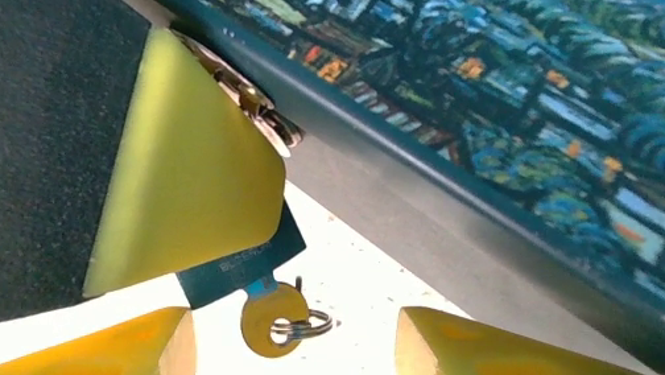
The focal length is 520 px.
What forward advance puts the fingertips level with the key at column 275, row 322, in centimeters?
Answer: 0.5 cm
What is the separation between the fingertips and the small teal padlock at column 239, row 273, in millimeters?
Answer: 15 mm
